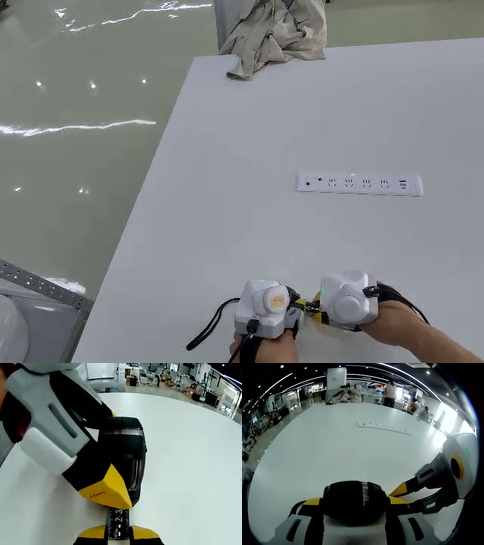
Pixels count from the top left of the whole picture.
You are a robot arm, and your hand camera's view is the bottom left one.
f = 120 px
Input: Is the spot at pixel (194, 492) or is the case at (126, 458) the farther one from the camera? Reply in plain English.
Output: The spot at pixel (194, 492) sits farther back.
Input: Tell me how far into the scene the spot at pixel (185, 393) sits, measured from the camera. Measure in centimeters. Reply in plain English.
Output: The camera is 388 cm from the spot at pixel (185, 393).
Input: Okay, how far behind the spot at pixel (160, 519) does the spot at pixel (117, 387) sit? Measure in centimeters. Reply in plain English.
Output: Roughly 73 cm.
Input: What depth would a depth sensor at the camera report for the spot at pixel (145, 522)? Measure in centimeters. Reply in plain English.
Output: About 12 cm from the camera.
